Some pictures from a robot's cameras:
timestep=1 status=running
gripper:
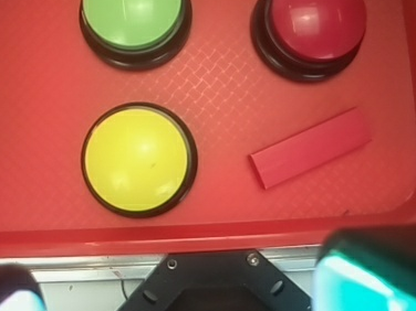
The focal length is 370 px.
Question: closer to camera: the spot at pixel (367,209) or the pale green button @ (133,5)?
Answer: It looks like the pale green button @ (133,5) is nearer.

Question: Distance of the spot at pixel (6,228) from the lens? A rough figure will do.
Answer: It's about 27 cm away.

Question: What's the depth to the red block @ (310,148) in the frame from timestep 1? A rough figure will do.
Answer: Maybe 28 cm.

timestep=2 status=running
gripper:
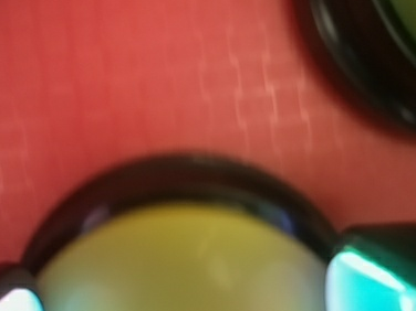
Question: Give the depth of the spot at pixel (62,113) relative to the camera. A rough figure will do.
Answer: Estimated at 9 cm.

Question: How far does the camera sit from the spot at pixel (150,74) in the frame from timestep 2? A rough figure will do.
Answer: It's about 9 cm away.

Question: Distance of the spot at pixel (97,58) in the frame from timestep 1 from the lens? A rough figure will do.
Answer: It's about 28 cm away.

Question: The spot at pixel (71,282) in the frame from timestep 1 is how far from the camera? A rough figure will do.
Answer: Depth: 27 cm.

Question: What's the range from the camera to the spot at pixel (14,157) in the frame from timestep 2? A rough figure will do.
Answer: That's 9 cm.

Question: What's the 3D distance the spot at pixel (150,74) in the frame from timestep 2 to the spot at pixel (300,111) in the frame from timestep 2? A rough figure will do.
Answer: My estimate is 4 cm.

